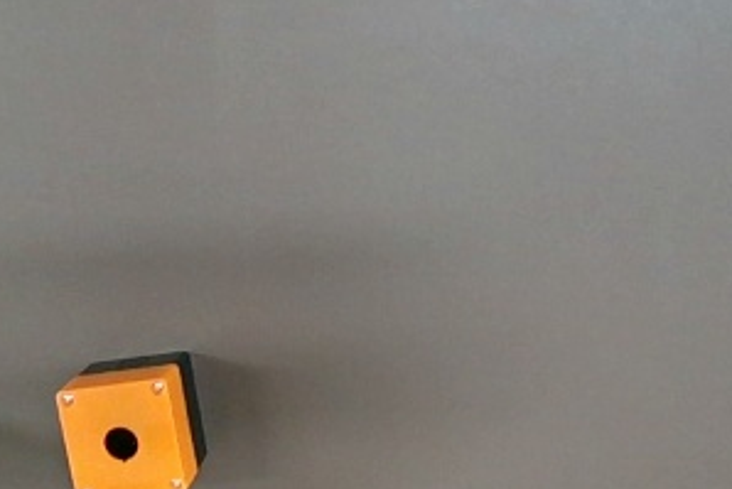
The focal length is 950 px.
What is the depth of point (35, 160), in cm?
63.3
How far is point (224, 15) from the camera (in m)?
0.615
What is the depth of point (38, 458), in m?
0.664
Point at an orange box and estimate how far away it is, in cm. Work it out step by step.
Location: (128, 414)
Endpoints: (66, 442), (199, 418)
Apparent size = √((199 − 66)² + (442 − 418)²) = 135 px
Physical size ≈ 8.4 cm
Distance = focal length × physical size ÷ apparent size = 950 × 8.4 ÷ 135 = 59.1 cm
